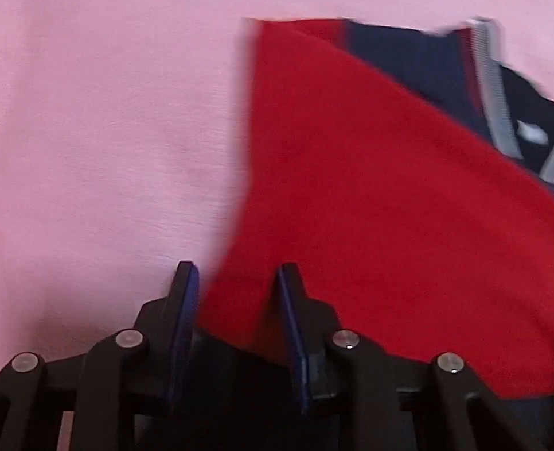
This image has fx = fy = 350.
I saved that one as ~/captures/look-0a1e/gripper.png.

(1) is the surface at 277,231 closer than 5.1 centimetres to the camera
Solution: nope
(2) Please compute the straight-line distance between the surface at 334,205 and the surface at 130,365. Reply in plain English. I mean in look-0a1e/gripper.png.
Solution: Straight-line distance, the surface at 334,205 to the surface at 130,365: 8.9 centimetres.
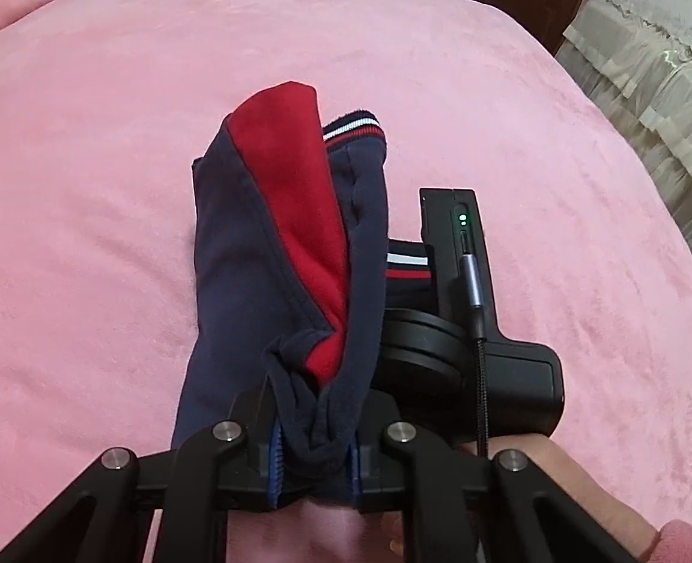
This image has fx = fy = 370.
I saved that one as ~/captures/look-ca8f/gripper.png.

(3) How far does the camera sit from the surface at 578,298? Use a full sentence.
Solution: Measured from the camera, the surface at 578,298 is 28.5 centimetres away.
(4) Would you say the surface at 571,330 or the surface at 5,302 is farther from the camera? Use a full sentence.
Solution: Between the surface at 571,330 and the surface at 5,302, the object deeper in the scene is the surface at 571,330.
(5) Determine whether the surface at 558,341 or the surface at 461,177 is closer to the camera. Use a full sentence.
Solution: Between the surface at 558,341 and the surface at 461,177, the one closer to the camera is the surface at 558,341.
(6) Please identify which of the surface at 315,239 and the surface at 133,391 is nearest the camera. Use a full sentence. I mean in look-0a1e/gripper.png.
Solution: For the surface at 315,239 versus the surface at 133,391, closer to the camera is the surface at 133,391.
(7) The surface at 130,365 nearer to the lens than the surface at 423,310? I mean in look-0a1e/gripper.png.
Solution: yep
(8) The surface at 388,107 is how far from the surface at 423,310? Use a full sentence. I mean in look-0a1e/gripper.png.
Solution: Between the surface at 423,310 and the surface at 388,107, the distance is 8.6 centimetres.
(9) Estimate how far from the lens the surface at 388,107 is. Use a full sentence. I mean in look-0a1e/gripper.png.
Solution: Along the camera's viewing axis, the surface at 388,107 is 14.1 centimetres out.
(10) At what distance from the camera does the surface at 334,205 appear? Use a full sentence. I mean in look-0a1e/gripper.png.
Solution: The range from the camera to the surface at 334,205 is 13.0 centimetres.
